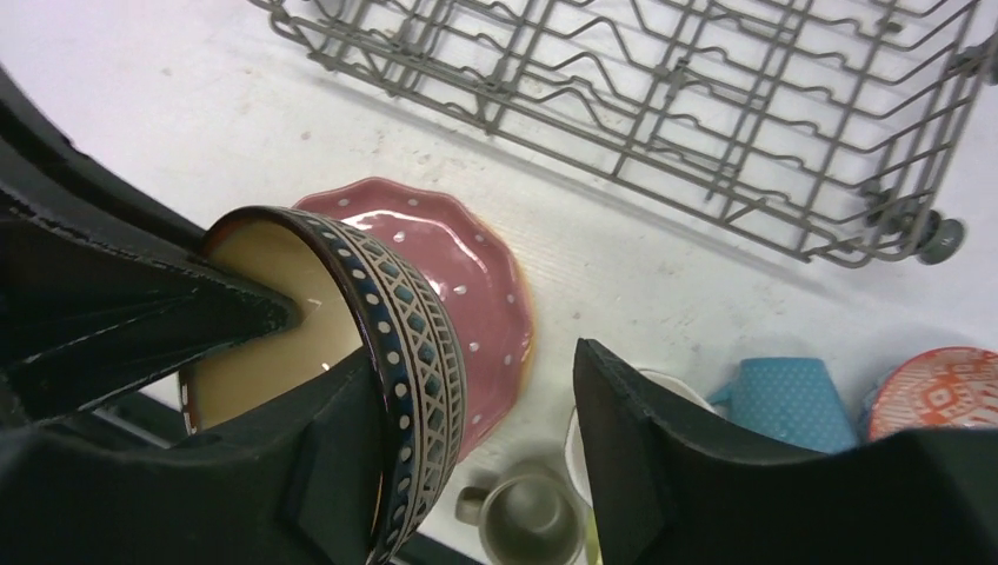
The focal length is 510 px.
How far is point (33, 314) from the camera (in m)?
0.139
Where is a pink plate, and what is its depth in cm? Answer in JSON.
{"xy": [424, 224], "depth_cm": 35.1}
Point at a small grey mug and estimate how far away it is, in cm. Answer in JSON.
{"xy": [525, 512], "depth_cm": 36.3}
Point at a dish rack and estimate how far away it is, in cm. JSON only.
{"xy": [771, 112], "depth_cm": 38.8}
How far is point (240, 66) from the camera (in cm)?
42.3
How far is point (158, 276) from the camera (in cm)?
15.1
